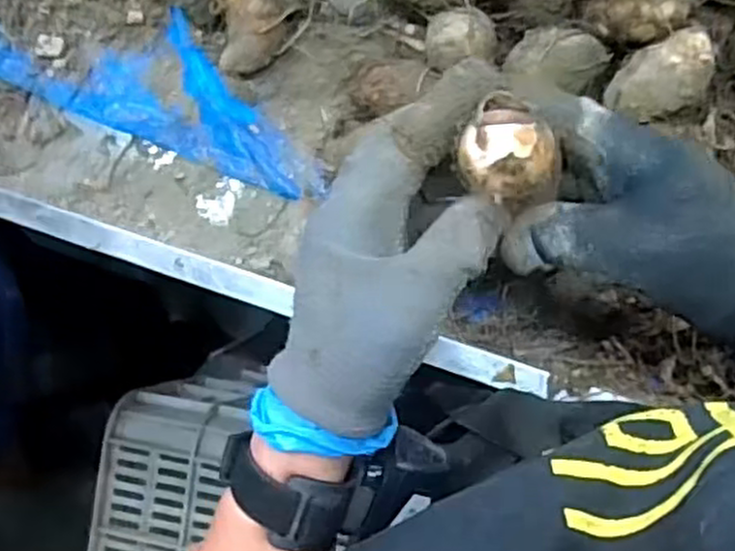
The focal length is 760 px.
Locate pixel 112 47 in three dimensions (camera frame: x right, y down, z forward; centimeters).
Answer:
(-17.9, -15.9, 55.2)

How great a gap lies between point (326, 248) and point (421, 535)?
0.113m

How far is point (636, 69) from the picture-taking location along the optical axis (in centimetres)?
42.6

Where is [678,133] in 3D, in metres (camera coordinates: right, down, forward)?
(0.175, -0.079, 0.431)

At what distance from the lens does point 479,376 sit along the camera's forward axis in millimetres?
474

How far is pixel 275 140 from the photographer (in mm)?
522

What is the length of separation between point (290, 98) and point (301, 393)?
0.274 m

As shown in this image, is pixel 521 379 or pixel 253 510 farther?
pixel 521 379

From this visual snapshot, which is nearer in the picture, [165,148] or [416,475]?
[416,475]

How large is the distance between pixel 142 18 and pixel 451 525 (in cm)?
43.3

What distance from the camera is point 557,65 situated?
0.445m

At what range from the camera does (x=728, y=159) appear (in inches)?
17.48

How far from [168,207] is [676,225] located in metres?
0.355

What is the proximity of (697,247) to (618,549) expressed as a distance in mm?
120

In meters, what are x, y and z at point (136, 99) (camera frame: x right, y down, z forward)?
(-0.163, -0.123, 0.548)

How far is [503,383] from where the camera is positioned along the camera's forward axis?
466mm

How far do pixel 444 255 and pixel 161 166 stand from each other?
1.026ft

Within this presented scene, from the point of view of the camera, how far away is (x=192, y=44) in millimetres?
537

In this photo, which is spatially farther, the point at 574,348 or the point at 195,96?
the point at 195,96

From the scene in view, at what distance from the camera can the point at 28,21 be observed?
0.561 m

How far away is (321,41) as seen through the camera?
0.513 metres

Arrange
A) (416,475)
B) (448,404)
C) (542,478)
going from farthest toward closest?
(448,404)
(416,475)
(542,478)

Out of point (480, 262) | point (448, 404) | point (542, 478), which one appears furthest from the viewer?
point (448, 404)
